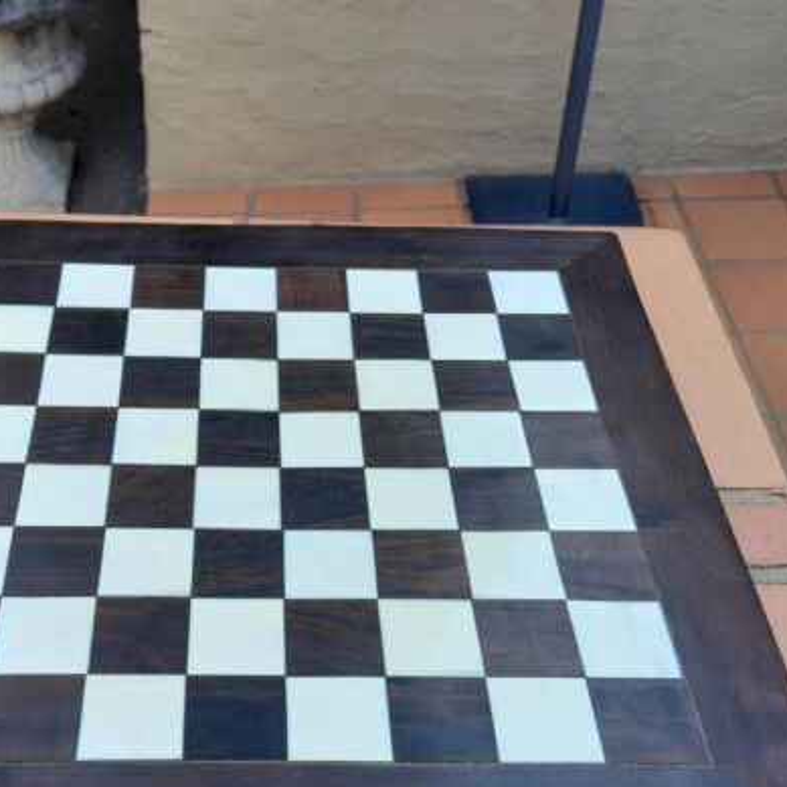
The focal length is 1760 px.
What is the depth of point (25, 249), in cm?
108.6
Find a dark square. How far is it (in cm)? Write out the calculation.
Pixel: (442, 721)
Edges: (391, 707), (492, 733)
Apparent size = sqrt((492 - 391)^2 + (733 - 707)^2) = 104 px
Physical size ≈ 4.9 cm
Depth = focal length * physical size / apparent size = 1760 * 4.9 / 104 = 82.9 cm
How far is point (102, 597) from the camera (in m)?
0.870
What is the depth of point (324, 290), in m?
1.070
